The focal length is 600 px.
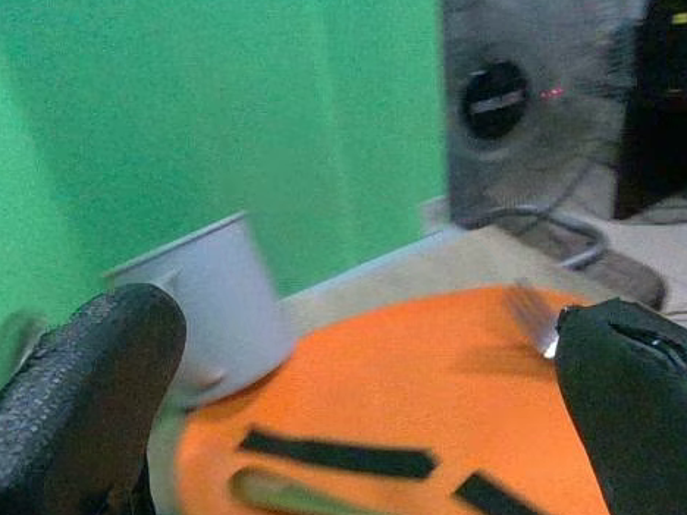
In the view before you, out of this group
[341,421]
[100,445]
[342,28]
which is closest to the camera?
[100,445]

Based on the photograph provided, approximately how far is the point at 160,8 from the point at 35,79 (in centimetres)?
7.5

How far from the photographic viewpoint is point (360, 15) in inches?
14.24

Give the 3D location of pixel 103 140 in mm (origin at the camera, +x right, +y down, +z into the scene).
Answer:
(-132, -65, 323)

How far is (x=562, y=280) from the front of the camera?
15.35 inches

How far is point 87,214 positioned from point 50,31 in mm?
98

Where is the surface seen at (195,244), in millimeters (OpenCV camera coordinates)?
(-73, -6, 292)

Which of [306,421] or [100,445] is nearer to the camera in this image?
[100,445]

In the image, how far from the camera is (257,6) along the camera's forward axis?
1.098 feet

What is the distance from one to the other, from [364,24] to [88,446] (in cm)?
34.4

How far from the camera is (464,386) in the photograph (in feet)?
0.99

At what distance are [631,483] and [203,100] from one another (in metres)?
0.31

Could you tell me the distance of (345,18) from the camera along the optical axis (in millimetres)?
359

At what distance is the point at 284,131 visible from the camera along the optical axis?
0.37m

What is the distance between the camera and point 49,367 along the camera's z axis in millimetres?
67

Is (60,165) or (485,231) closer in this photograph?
(60,165)

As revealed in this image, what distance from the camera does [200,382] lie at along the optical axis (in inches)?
12.19

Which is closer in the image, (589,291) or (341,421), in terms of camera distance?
(341,421)

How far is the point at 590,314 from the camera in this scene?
3.64 inches

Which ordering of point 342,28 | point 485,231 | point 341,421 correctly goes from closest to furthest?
point 341,421 < point 342,28 < point 485,231

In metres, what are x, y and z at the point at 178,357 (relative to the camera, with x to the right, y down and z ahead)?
(-0.027, 0.017, 0.097)

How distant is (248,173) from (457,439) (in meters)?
0.20

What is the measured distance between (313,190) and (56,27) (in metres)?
0.17
